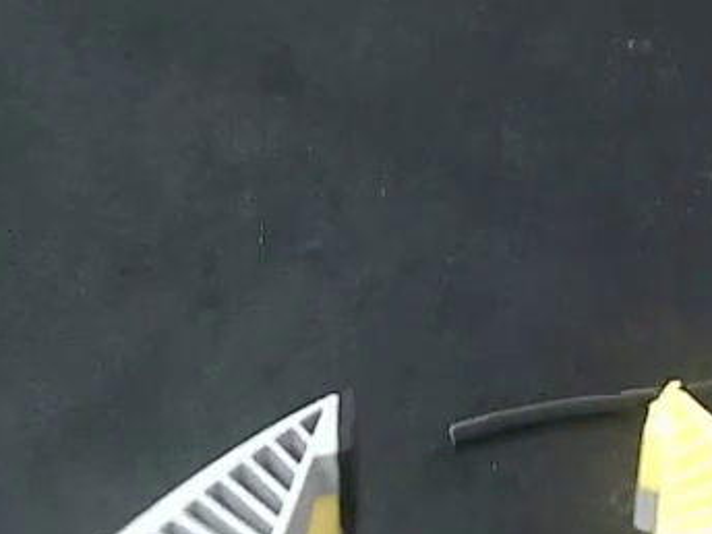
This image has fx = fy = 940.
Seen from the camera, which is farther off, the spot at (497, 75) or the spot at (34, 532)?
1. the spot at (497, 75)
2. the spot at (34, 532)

1. the spot at (497, 75)

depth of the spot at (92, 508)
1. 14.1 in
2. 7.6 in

2. 7.6 in

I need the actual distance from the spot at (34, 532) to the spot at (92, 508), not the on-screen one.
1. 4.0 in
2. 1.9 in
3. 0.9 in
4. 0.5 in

4. 0.5 in

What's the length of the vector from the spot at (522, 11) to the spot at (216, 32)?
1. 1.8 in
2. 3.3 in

2. 3.3 in

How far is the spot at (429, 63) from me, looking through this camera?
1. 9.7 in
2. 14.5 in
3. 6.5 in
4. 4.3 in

1. 9.7 in

